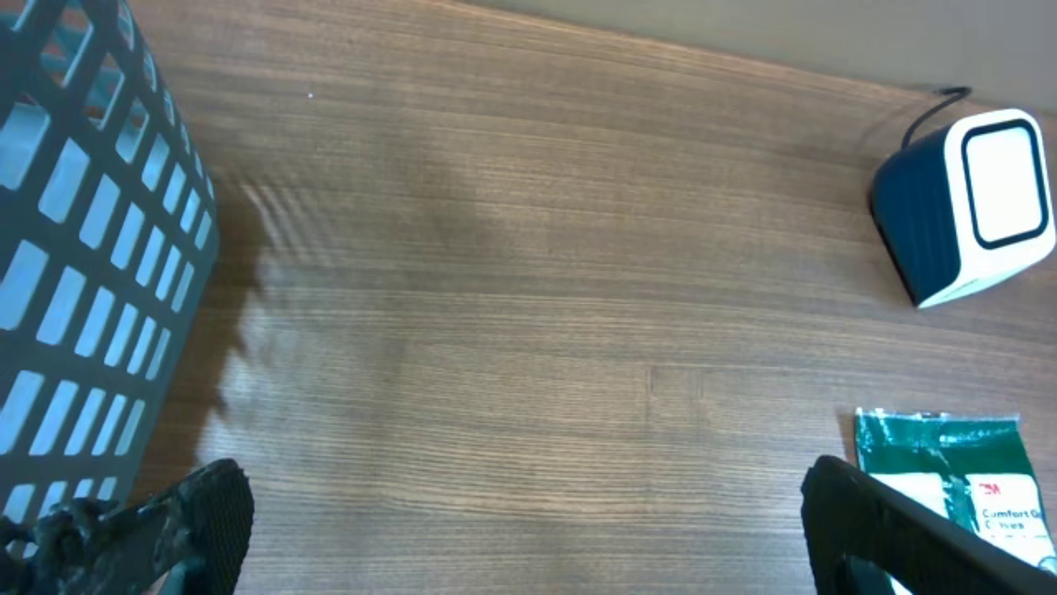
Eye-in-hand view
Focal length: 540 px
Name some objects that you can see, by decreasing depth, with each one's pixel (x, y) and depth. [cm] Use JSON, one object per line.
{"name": "green plastic packet", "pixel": [976, 473], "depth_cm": 36.6}
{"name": "blue and white speaker", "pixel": [963, 209], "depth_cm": 35.8}

